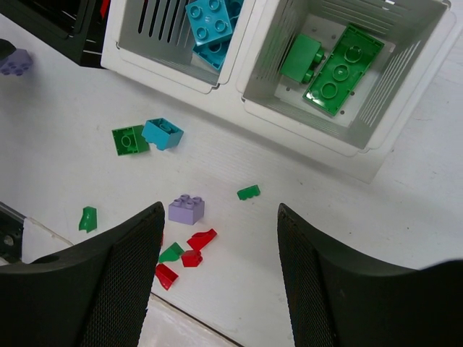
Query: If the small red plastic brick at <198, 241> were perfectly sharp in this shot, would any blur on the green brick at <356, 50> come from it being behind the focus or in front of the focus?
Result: in front of the focus
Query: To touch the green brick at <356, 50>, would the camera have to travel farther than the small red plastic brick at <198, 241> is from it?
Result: no
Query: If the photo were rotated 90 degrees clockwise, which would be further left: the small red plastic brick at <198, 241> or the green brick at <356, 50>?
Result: the small red plastic brick
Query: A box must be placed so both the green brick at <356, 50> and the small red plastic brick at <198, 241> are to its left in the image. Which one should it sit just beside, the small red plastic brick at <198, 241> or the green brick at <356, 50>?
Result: the green brick
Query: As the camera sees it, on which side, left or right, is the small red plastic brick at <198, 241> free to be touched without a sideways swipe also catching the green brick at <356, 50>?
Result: left
